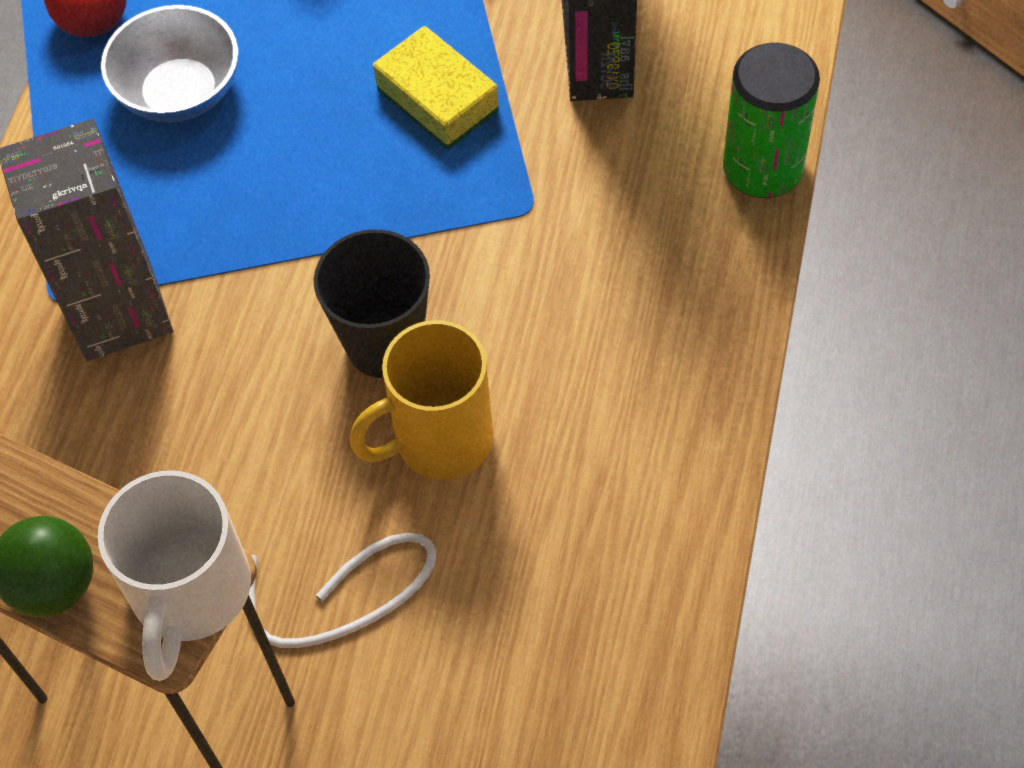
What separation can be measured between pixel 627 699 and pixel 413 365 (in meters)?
0.288

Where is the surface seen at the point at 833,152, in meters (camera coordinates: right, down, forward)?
(0.447, -0.322, 2.476)

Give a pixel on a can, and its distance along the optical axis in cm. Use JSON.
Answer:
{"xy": [770, 119], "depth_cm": 135.2}

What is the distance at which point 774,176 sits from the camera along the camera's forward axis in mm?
1416

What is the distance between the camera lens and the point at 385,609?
1.277 m

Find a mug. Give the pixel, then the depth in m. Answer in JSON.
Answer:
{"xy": [433, 380], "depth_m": 1.342}

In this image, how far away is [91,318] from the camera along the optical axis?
1.347m

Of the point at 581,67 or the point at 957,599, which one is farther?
the point at 957,599

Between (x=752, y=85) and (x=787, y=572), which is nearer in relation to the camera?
(x=752, y=85)

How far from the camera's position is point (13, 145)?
1.253m

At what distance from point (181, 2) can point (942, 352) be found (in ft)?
3.837

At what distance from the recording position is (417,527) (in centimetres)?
131.5

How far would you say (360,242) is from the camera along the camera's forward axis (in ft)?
4.375

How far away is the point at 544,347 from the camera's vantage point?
54.56 inches

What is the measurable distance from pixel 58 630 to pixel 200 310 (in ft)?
1.471

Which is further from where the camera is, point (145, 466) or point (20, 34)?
point (20, 34)

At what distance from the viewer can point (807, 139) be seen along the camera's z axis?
1401mm

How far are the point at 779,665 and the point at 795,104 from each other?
952 mm

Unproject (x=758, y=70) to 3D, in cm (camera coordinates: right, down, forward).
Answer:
(18.8, -23.9, 135.6)
